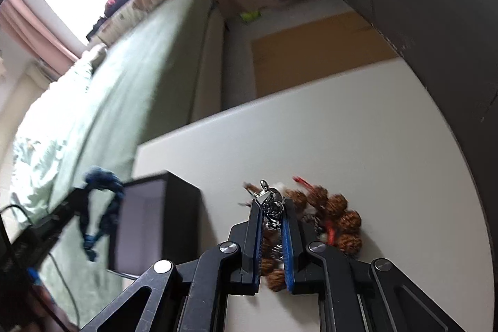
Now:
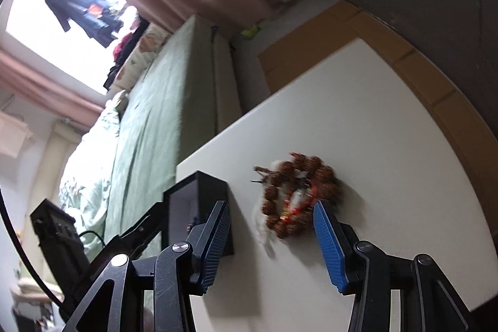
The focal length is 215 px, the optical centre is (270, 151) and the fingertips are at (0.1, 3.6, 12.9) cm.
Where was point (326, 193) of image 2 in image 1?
[347, 247]
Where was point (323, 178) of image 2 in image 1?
[347, 227]
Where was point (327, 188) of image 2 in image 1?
[350, 241]
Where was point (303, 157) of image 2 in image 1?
[324, 192]
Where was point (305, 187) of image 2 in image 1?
[318, 231]
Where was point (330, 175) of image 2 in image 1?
[356, 224]
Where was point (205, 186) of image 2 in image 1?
[173, 192]
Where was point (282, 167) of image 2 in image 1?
[293, 198]
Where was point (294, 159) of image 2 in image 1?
[310, 192]
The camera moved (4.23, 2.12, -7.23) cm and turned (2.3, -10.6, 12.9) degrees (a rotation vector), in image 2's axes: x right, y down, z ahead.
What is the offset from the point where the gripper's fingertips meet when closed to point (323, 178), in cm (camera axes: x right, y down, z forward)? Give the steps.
Match in image 1: (347, 227)
Lens distortion: large, but it has little effect on this depth
Without the rotation = (347, 227) rotated by (-2.3, 10.6, -12.9) degrees = (415, 219)
Disparity in x = 415 − 323 = 92 px
Pixels from centre = 415 − 270 = 145 px
Depth = (focal length × move right − pixels from centre × move ahead) / disparity = (215 × 4.23 − 145 × (-7.23)) / 92 = (909.45 − (-1048.35)) / 92 = 1957.8 / 92 = 21.3 cm
Right of the camera ≈ 5.5 cm
Down from the camera ≈ 2.7 cm
Offset = (right, down, depth) − fingertips = (5.5, 2.7, 21.3) − (0.1, 3.6, 12.9) = (5.4, -0.9, 8.4) cm
Between the fingers? no
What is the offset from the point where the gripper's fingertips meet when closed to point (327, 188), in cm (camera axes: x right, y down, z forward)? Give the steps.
Match in image 1: (350, 241)
Lens distortion: too large to triangulate
Depth by eye ≈ 20.2 cm
Right of the camera ≈ 5.6 cm
Down from the camera ≈ 3.6 cm
Offset = (right, down, depth) − fingertips = (5.6, 3.6, 20.2) − (0.1, 3.6, 12.9) = (5.5, 0.0, 7.3) cm
Between the fingers? no
